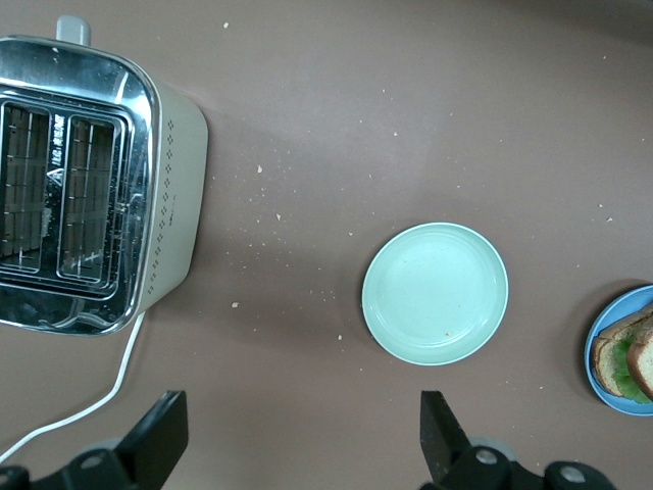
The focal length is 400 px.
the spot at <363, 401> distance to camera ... 57.6 centimetres
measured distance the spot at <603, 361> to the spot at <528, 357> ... 10.0 centimetres
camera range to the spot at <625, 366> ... 55.7 centimetres
